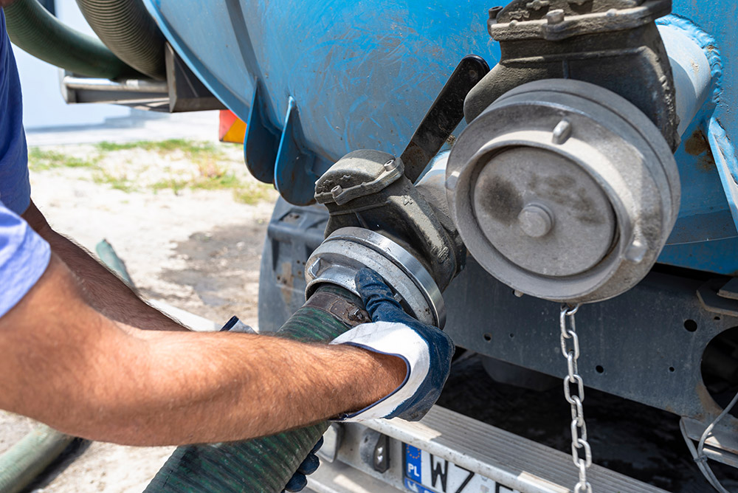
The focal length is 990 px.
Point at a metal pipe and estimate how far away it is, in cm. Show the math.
Pixel: (686, 67)
Edges: (679, 18), (685, 130)
Span in the image = √((685 - 679)² + (130 - 18)²) = 112 px
Physical span ≈ 10.7 cm
Depth = focal length × physical span / span in the image = 990 × 10.7 / 112 = 94.6 cm
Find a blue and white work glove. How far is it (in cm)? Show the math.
Pixel: (403, 345)
Edges: (369, 269), (422, 416)
Span in the image = √((422 - 369)² + (416 - 269)²) = 156 px
Physical span ≈ 16.1 cm
Depth = focal length × physical span / span in the image = 990 × 16.1 / 156 = 102.2 cm
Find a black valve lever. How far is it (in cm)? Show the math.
Pixel: (443, 115)
Edges: (406, 176), (478, 56)
Span in the image = √((478 - 406)² + (176 - 56)²) = 140 px
Physical span ≈ 15.3 cm
Depth = focal length × physical span / span in the image = 990 × 15.3 / 140 = 108.2 cm
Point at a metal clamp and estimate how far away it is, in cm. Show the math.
Pixel: (378, 260)
Edges: (318, 246), (442, 298)
Span in the image = √((442 - 318)² + (298 - 246)²) = 134 px
Physical span ≈ 14.6 cm
Depth = focal length × physical span / span in the image = 990 × 14.6 / 134 = 107.9 cm
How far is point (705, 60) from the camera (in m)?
0.96
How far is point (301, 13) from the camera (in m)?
1.16
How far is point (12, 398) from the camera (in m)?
0.80
